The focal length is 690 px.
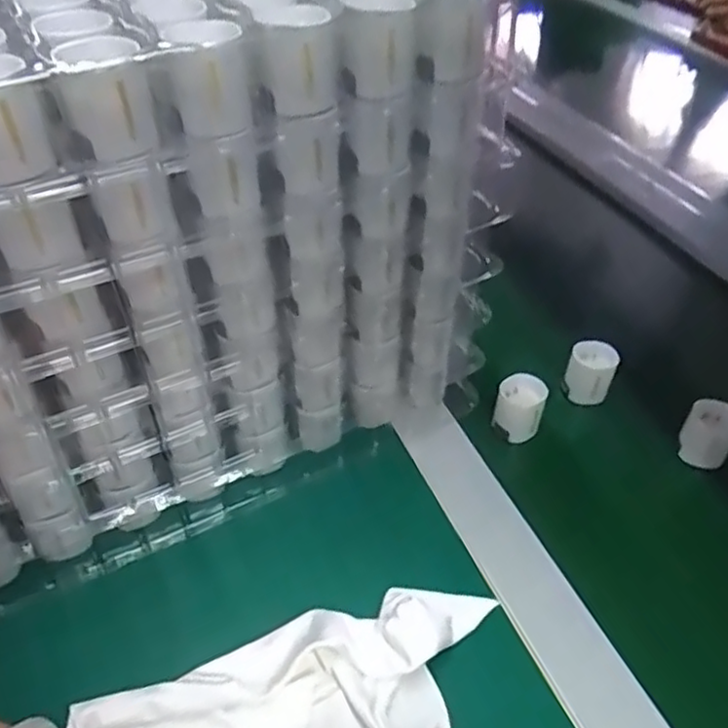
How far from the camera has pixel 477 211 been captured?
384mm

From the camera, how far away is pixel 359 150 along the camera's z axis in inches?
12.80

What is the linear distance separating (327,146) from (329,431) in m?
0.182

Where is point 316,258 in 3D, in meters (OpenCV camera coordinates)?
(-0.024, -0.052, 0.342)

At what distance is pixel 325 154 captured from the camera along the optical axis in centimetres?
30.3

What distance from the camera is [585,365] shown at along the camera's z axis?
1.559 ft

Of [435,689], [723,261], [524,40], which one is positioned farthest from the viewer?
[524,40]

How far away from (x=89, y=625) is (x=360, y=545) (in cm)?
16.3

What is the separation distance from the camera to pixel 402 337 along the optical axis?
0.412 metres

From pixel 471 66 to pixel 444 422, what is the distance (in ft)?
0.729

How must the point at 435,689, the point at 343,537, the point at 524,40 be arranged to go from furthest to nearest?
the point at 524,40, the point at 343,537, the point at 435,689

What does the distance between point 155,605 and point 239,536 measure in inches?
2.36

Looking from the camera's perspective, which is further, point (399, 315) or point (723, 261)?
point (723, 261)

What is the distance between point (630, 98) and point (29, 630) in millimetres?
1409

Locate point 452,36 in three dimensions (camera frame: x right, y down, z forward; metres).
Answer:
(0.040, -0.147, 0.311)

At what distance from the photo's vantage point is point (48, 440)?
0.323 metres

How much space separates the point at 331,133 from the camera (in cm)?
29.1

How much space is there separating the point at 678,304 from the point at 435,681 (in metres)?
1.062

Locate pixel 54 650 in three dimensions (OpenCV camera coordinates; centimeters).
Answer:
(-17.0, 15.7, 37.6)

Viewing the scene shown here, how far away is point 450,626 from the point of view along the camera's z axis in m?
0.345

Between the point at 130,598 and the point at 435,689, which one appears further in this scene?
the point at 130,598

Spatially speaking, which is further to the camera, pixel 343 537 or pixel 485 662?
pixel 343 537

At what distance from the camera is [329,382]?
1.334 feet
